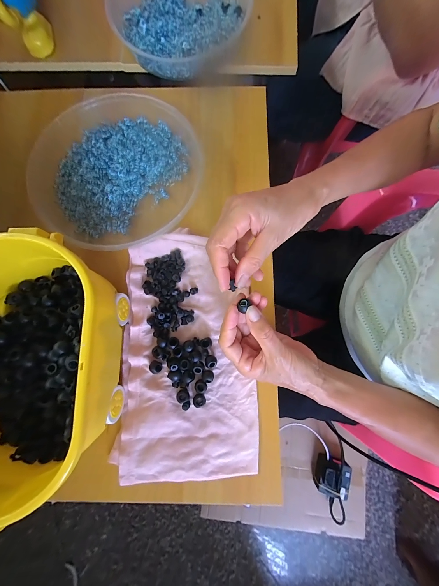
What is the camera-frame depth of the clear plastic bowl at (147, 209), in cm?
31.1
